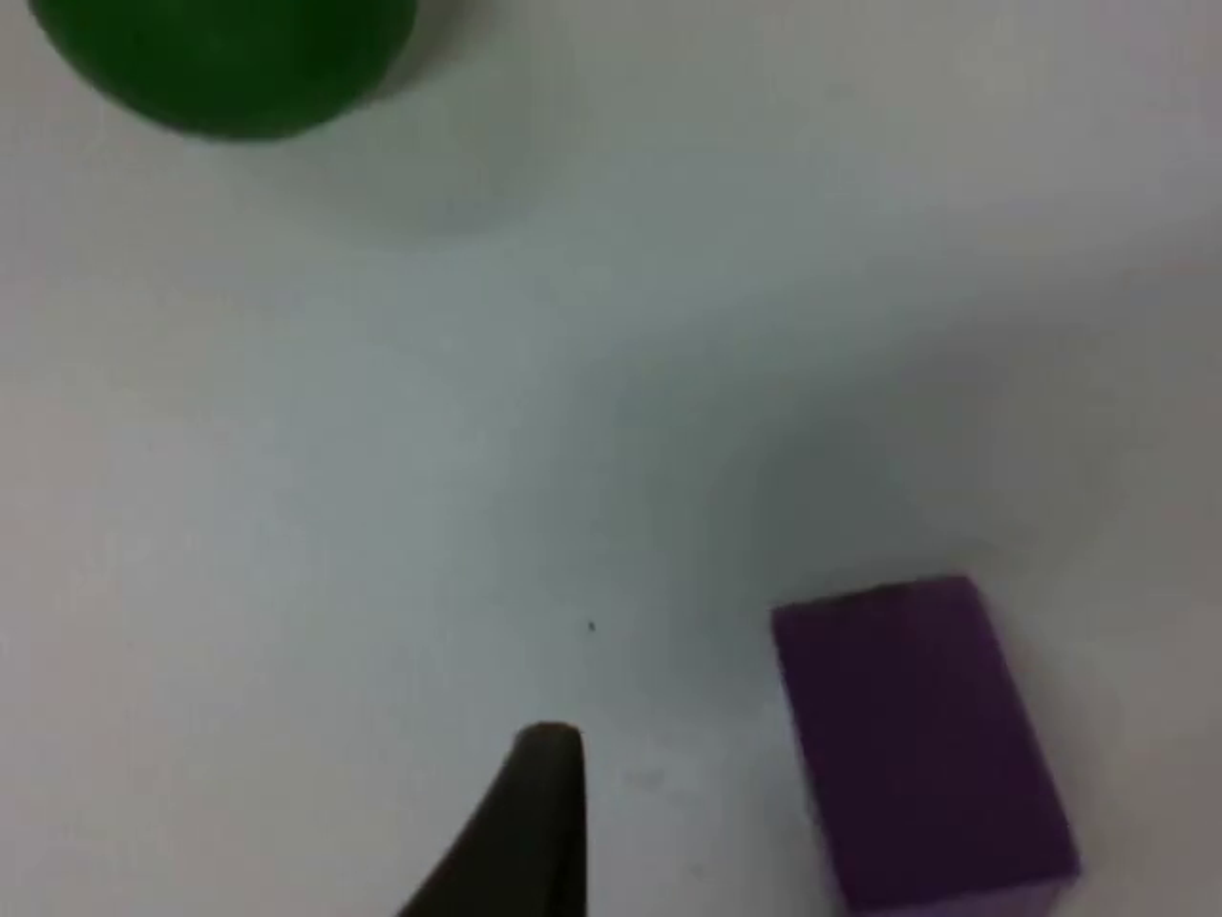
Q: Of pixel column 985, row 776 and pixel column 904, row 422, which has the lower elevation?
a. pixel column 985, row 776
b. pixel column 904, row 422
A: b
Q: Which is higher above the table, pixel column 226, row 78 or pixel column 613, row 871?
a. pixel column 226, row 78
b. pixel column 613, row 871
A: a
